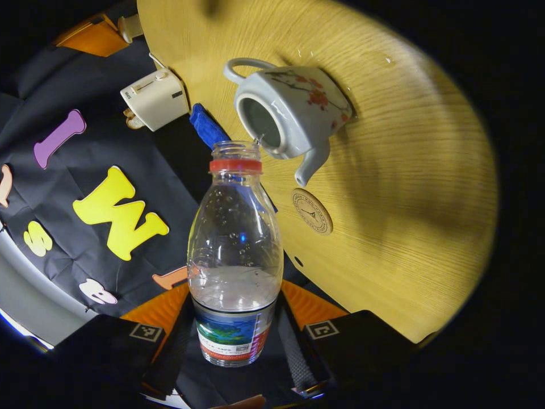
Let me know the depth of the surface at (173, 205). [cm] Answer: 56.3
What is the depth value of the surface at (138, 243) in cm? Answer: 54.6
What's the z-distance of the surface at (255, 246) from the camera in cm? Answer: 9.0
